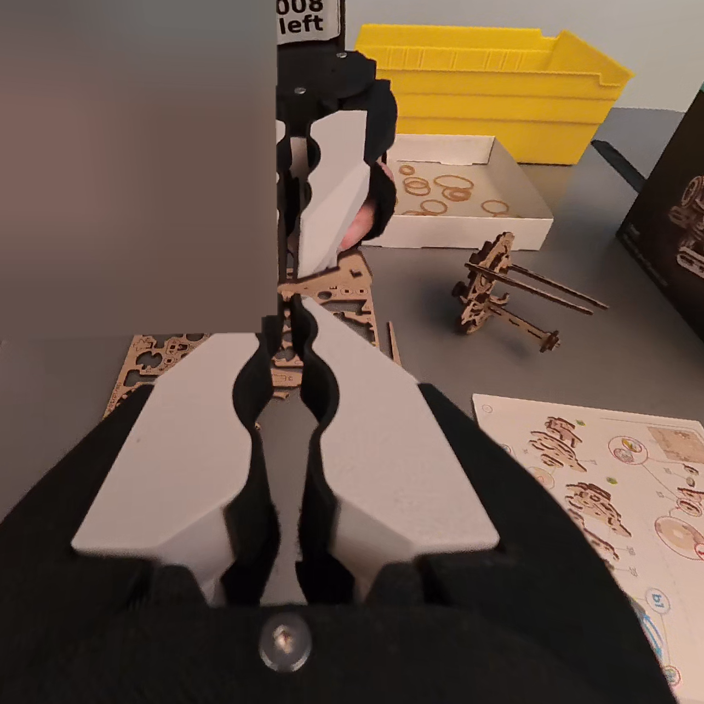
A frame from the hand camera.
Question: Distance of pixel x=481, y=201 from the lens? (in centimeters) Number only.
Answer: 49.5

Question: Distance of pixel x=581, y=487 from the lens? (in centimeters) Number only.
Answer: 26.4

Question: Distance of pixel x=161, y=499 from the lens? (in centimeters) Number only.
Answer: 6.8

